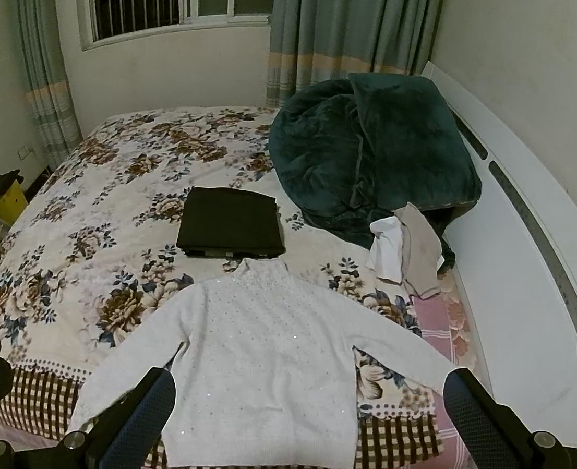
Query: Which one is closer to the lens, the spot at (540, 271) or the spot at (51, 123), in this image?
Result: the spot at (540, 271)
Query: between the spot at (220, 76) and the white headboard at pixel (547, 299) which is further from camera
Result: the spot at (220, 76)
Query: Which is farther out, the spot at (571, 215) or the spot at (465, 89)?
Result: the spot at (465, 89)
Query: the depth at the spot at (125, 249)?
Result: ~95.6 centimetres
